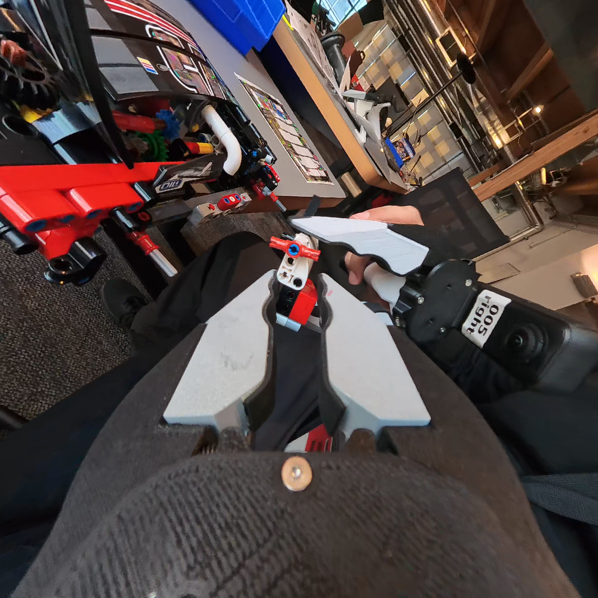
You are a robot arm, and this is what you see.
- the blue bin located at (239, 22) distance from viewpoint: 0.431 metres
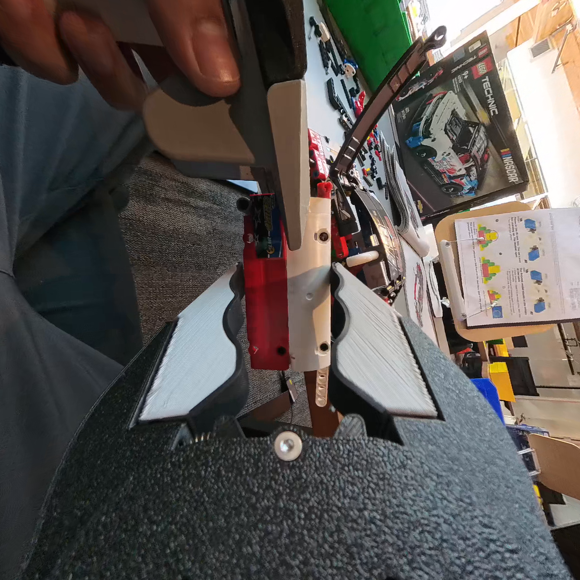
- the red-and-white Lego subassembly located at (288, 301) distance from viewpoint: 0.137 metres
